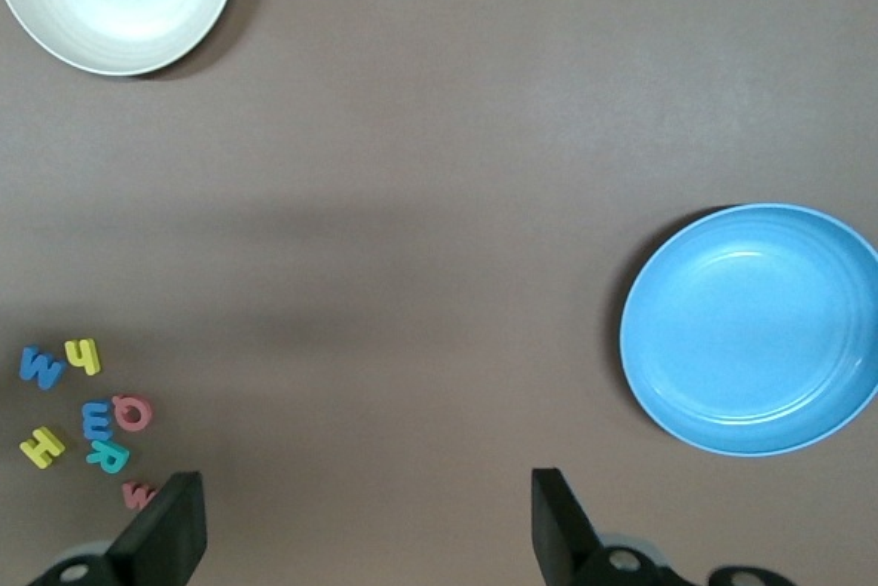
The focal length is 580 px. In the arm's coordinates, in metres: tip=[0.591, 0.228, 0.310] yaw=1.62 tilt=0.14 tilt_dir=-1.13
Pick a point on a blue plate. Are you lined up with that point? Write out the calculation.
Blue plate: at (751, 319)
Spot straight below the gripper: (440, 278)
Gap right in the picture ~ 0.242 m
Gap up in the picture ~ -0.028 m
Picture right, in the arm's axes = (cos(yaw), sin(yaw)) = (cos(1.62), sin(1.62)) = (-0.049, 0.999)
Picture up, in the arm's axes = (-sin(yaw), cos(yaw)) = (-0.999, -0.049)
Move = gap right * picture right + gap up * picture up = 0.242 * (-0.049, 0.999) + (-0.028) * (-0.999, -0.049) = (0.016, 0.243) m
New position = tip + move = (0.591, 0.228) + (0.016, 0.243) = (0.607, 0.471) m
Distance to move = sqrt(0.016**2 + 0.243**2) = 0.244 m
Lined up (within 0.02 m)? 0.244 >= 0.02, so no
